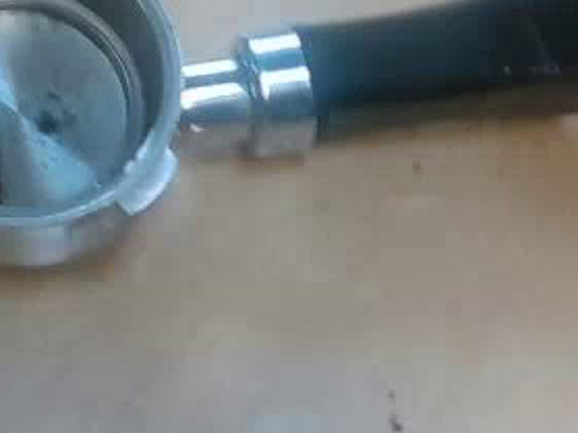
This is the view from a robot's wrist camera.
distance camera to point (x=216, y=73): 0.26 meters.
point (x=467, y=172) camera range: 0.29 meters.
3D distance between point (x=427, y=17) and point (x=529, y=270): 0.06 meters.
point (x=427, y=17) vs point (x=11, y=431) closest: Point (x=11, y=431).
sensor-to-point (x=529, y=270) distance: 0.28 meters.
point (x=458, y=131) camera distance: 0.29 meters.
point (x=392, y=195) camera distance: 0.28 meters.
